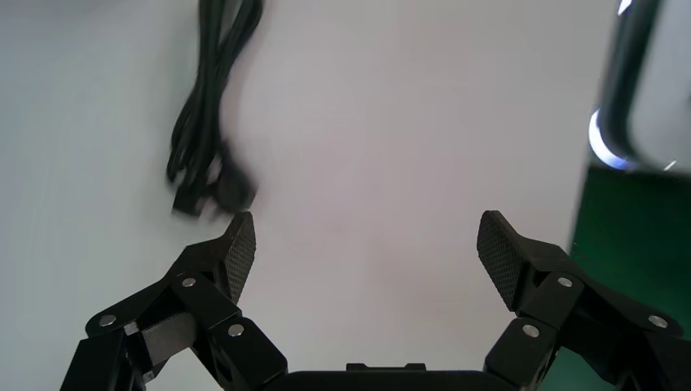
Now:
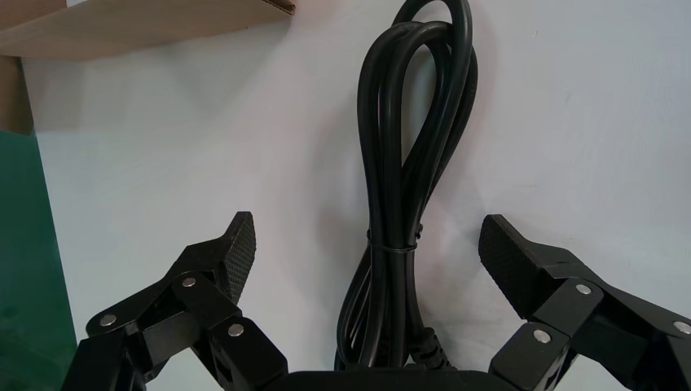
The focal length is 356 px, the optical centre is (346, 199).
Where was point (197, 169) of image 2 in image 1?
[74, 74]
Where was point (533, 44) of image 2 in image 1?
[273, 22]
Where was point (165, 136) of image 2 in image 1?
[49, 48]
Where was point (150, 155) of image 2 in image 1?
[32, 60]
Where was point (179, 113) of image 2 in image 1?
[64, 33]
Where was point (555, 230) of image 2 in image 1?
[283, 115]
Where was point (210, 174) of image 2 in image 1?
[85, 78]
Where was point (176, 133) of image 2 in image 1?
[59, 46]
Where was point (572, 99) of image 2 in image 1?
[289, 50]
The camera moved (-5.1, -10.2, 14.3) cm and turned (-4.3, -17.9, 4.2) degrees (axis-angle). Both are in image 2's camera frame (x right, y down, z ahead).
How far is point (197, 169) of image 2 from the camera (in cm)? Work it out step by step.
In image 1: (74, 74)
Lens distortion: small
Corrected for the turn = (74, 74) rotated by (4.3, 17.9, -4.2) degrees = (208, 80)
Disparity in y = 80 - 169 = -89 px
Pixels from centre = 80 - 199 = -119 px
Depth = (focal length × move down - pixels from centre × move ahead) / disparity = (356 × (-10.2) - (-119) × 14.3) / (-89) = (-3631.2 - (-1701.7)) / (-89) = -1929.5 / (-89) = 21.7 cm
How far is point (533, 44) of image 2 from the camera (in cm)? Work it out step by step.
In image 1: (273, 22)
Lens distortion: small
Corrected for the turn = (273, 22) rotated by (4.3, 17.9, -4.2) degrees = (371, -7)
Disparity in x = 371 - 533 = -162 px
Pixels from centre = 371 - 346 = 25 px
Depth = (focal length × move right - pixels from centre × move ahead) / disparity = (356 × (-5.1) - 25 × 14.3) / (-162) = (-1815.6 - 357.5) / (-162) = -2173.1 / (-162) = 13.4 cm
